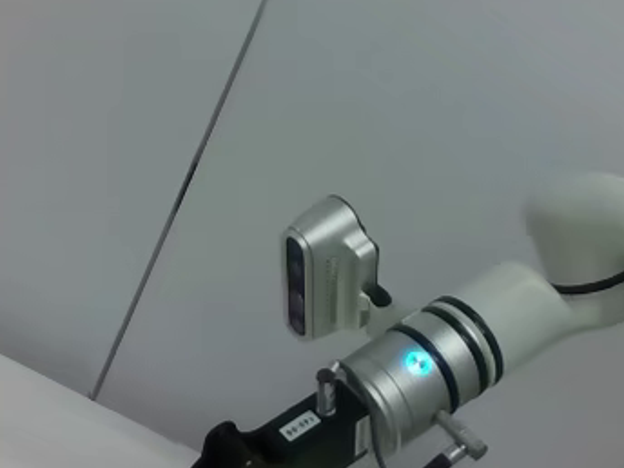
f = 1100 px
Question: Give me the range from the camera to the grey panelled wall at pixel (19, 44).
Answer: Roughly 83.4cm.

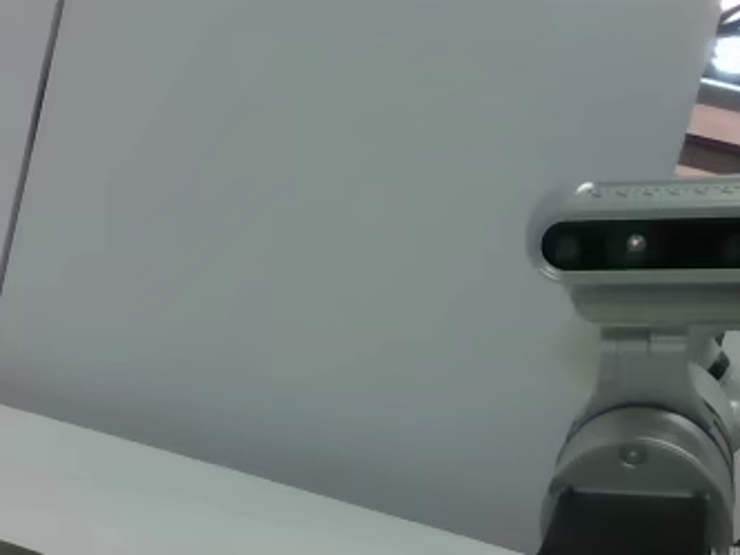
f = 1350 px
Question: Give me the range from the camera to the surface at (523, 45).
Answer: Roughly 79.7cm.

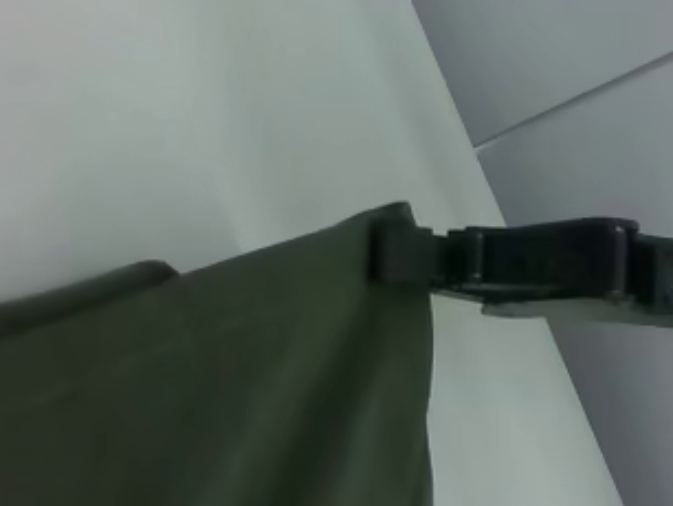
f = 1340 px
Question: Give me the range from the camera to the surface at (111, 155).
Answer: Roughly 48.1cm.

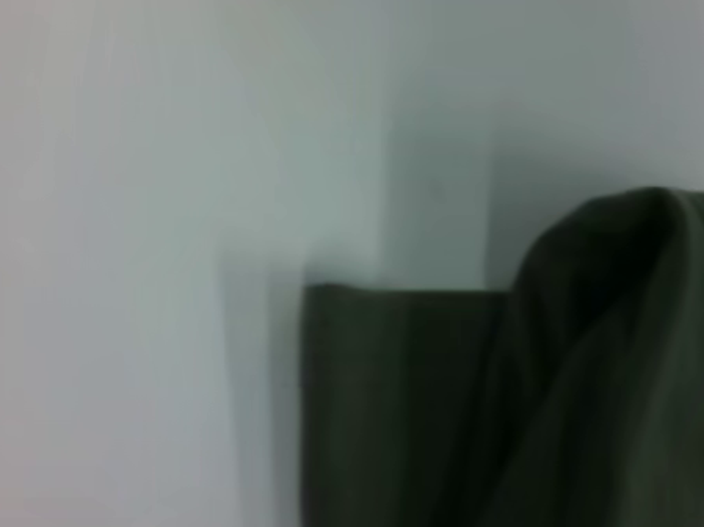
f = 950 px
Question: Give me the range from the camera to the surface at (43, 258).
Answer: Roughly 17.0cm.

